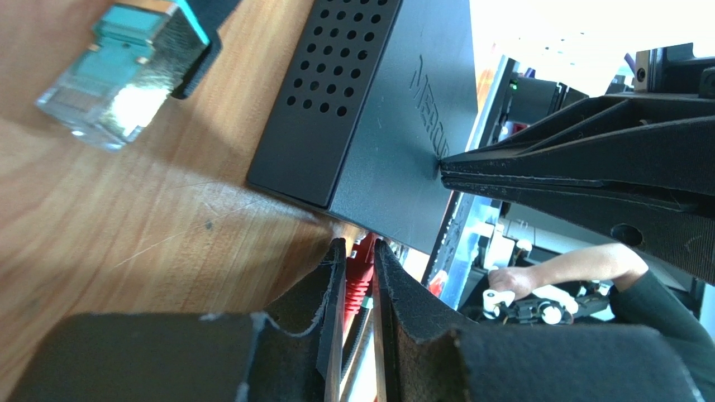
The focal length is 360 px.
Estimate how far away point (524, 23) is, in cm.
35.1
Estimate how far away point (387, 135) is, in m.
0.109
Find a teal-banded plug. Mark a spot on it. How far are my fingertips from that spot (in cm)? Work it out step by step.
Where the fingertips would meet: pixel (360, 251), depth ≈ 14.9 cm
Teal-banded plug: pixel (105, 98), depth ≈ 4.8 cm
Ahead = object depth - fingertip depth = 4.8 - 14.9 = -10.1 cm
Right of the fingertips ≈ -3.3 cm
Down from the fingertips ≈ -3.3 cm
Total distance = sqrt(ahead^2 + right^2 + down^2) = sqrt((-10.1)^2 + (-3.3)^2 + (-3.3)^2) = 11.1 cm
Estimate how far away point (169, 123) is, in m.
0.069
